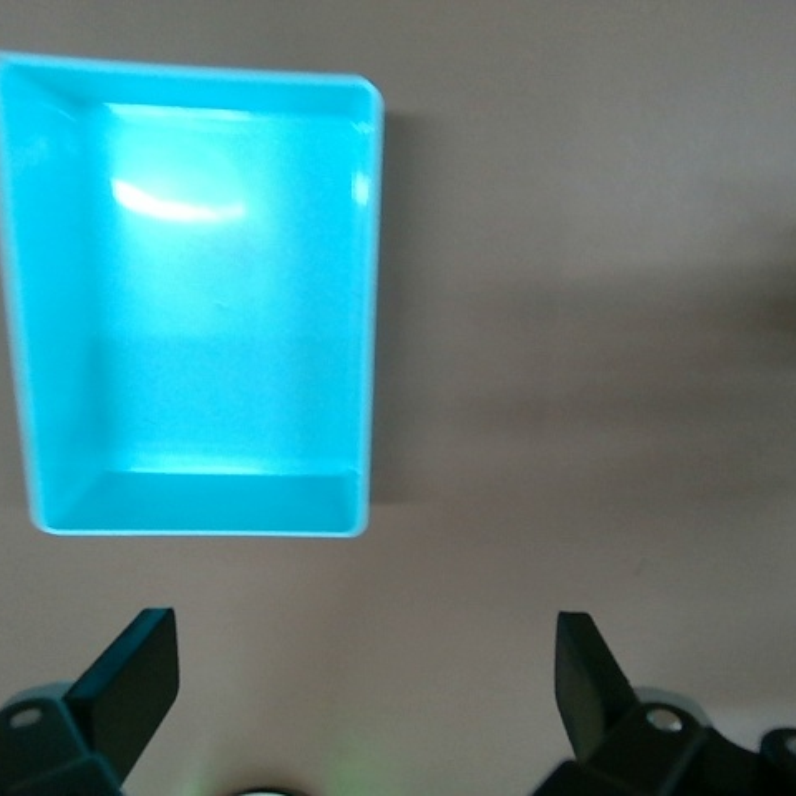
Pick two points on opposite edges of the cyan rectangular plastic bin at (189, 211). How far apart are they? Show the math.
True size ≈ 32.5 cm
Edge pixels: (179, 532), (182, 67)
Apparent size = √((182 - 179)² + (532 - 67)²) = 465 px
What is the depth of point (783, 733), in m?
0.101
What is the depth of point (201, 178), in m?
0.508
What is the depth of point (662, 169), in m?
0.538
